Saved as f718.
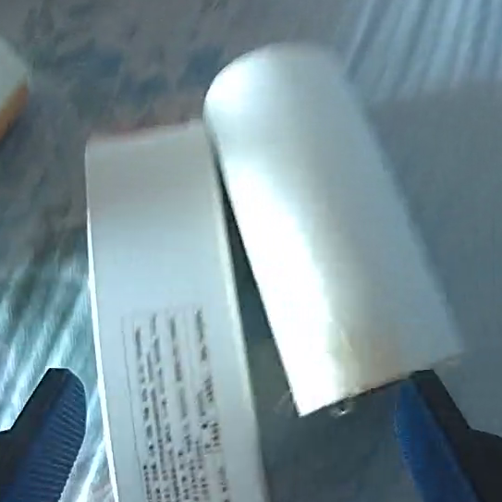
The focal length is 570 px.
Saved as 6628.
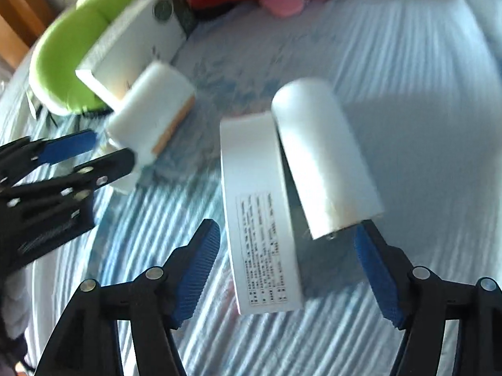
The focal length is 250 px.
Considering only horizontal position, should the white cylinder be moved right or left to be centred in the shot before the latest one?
Left
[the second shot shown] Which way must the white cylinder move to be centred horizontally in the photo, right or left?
Left
